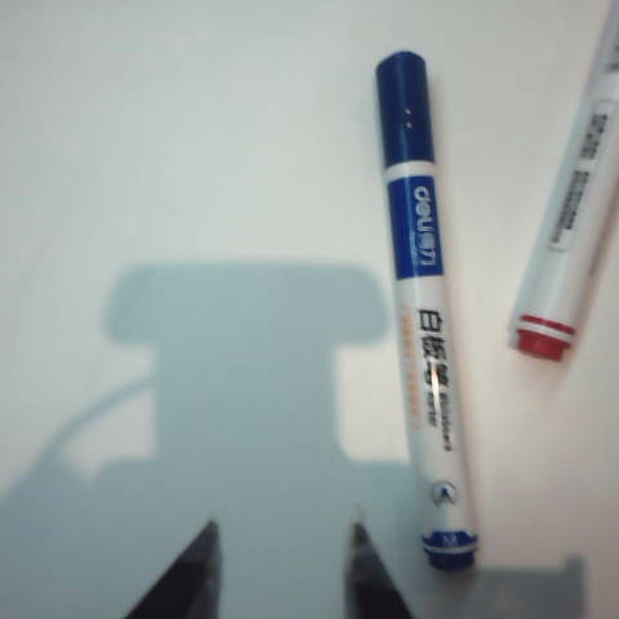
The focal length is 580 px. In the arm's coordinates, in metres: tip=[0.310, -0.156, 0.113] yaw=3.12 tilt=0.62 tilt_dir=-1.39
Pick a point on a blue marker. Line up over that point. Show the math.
Blue marker: pixel (428, 373)
Spot straight below the gripper: (345, 465)
Error right in the picture ≈ 0.024 m
Error up in the picture ≈ 0.028 m
Picture right, in the arm's axes = (cos(yaw), sin(yaw)) = (cos(3.12), sin(3.12)) = (-1.000, 0.022)
Picture up, in the arm's axes = (-sin(yaw), cos(yaw)) = (-0.022, -1.000)
Move = error right * picture right + error up * picture up = 0.024 * (-1.000, 0.022) + 0.028 * (-0.022, -1.000) = (-0.025, -0.027) m
Goal = tip + move = (0.310, -0.156) + (-0.025, -0.027) = (0.285, -0.183) m
Distance to move = sqrt((-0.025)^2 + (-0.027)^2) = 0.037 m
Already lined up (within 0.02 m)? 0.037 >= 0.02, so no
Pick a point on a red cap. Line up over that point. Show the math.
Red cap: pixel (540, 344)
Spot straight below the gripper: (345, 465)
Error right in the picture ≈ 0.055 m
Error up in the picture ≈ 0.036 m
Picture right, in the arm's axes = (cos(yaw), sin(yaw)) = (cos(3.12), sin(3.12)) = (-1.000, 0.022)
Picture up, in the arm's axes = (-sin(yaw), cos(yaw)) = (-0.022, -1.000)
Move = error right * picture right + error up * picture up = 0.055 * (-1.000, 0.022) + 0.036 * (-0.022, -1.000) = (-0.056, -0.035) m
Goal = tip + move = (0.310, -0.156) + (-0.056, -0.035) = (0.254, -0.191) m
Distance to move = sqrt((-0.056)^2 + (-0.035)^2) = 0.066 m
Already lined up (within 0.02 m)? 0.066 >= 0.02, so no
